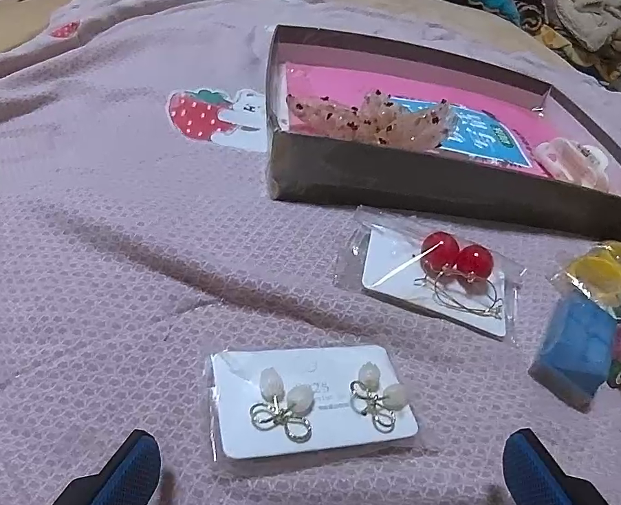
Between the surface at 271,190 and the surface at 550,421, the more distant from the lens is the surface at 271,190.
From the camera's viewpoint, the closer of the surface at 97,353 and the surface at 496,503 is the surface at 496,503.
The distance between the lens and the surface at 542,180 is twenty-one centimetres.
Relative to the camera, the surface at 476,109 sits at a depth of thirty-six centimetres.
